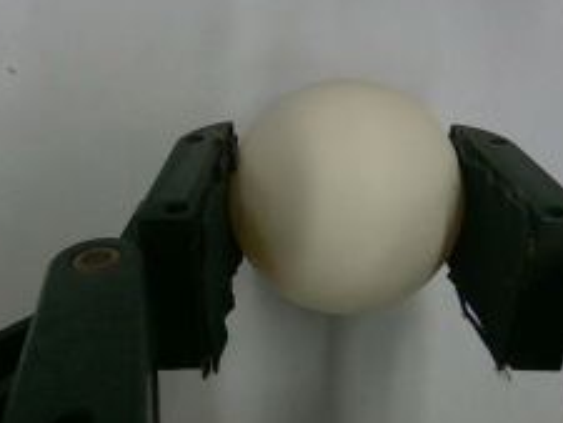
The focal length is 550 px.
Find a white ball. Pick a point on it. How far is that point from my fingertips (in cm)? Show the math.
Where the fingertips would meet: pixel (336, 186), depth ≈ 11.4 cm
White ball: pixel (346, 188), depth ≈ 7.2 cm
Ahead = object depth - fingertip depth = 7.2 - 11.4 = -4.2 cm
Right of the fingertips ≈ -0.2 cm
Down from the fingertips ≈ -0.2 cm
Total distance = √(ahead² + right² + down²) = √((-4.2)² + (-0.2)² + (-0.2)²) = 4.2 cm
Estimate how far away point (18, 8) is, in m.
0.125
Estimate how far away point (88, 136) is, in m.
0.124
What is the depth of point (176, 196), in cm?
7.4
